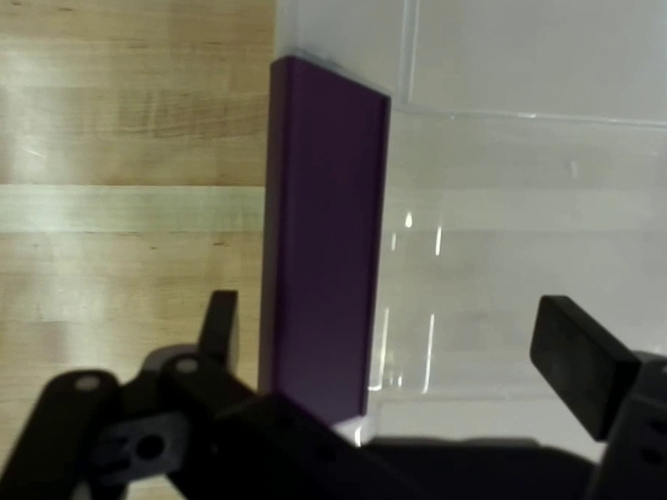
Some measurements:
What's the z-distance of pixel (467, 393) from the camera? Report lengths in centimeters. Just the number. 37
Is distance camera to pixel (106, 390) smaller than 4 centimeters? no
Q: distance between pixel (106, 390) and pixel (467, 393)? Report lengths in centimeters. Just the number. 30
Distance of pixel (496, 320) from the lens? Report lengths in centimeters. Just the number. 36
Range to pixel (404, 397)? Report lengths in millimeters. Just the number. 358
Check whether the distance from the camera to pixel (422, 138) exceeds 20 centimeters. yes
